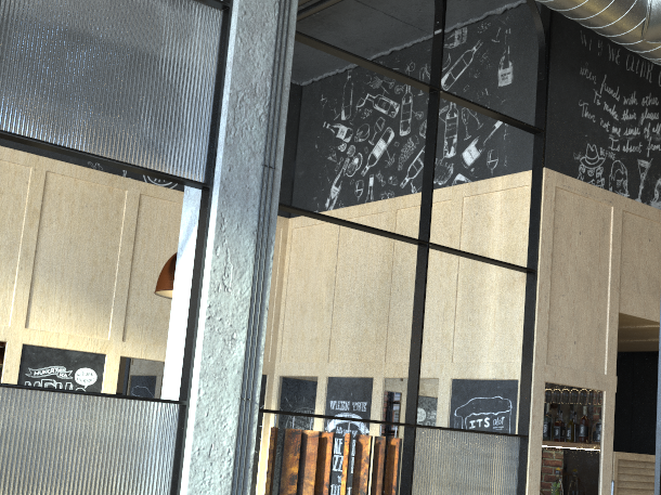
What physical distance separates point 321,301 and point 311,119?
1083mm

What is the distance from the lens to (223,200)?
2925mm

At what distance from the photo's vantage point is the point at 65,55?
2.72m

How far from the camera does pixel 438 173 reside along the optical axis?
177 inches

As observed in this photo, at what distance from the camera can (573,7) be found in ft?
11.0

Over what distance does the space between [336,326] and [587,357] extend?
133cm

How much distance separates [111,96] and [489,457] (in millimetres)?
1974

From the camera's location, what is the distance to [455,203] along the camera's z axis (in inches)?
171

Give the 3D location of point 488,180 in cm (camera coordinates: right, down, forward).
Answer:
(69, -29, 421)

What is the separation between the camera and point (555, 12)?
414 cm

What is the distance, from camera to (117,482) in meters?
2.69

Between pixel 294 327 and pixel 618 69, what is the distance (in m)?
2.08

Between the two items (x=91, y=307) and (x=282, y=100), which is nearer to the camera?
(x=282, y=100)

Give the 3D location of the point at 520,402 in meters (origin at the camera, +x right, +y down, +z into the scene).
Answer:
(0.76, 0.62, 3.82)

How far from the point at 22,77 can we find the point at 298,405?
2.76 metres

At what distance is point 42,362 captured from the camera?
437cm

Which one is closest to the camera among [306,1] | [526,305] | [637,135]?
[526,305]

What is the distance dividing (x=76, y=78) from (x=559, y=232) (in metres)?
2.15

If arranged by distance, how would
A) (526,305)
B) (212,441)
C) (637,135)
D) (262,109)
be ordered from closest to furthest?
(212,441) → (262,109) → (526,305) → (637,135)

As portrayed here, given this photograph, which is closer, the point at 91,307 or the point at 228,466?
the point at 228,466

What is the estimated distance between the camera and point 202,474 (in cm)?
278

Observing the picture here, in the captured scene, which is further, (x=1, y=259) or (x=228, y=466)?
(x=1, y=259)

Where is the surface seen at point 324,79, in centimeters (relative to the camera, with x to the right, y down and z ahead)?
(-4, -94, 536)
